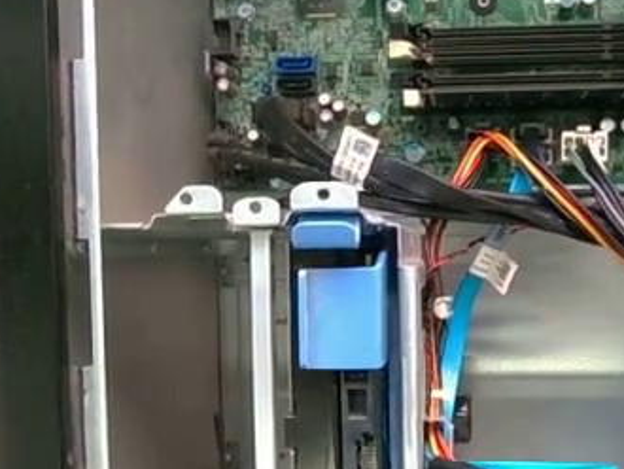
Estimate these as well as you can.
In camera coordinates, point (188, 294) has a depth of 32.2 cm.
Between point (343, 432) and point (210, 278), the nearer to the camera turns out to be point (343, 432).
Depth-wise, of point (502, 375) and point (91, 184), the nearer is point (91, 184).
